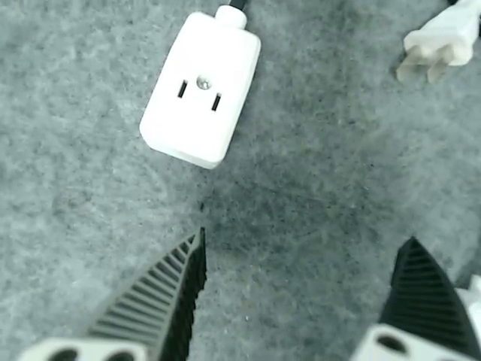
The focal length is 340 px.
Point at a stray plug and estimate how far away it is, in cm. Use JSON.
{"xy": [440, 41], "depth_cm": 12.9}
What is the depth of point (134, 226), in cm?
13.3
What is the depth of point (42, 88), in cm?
12.8
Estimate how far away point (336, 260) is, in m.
0.142
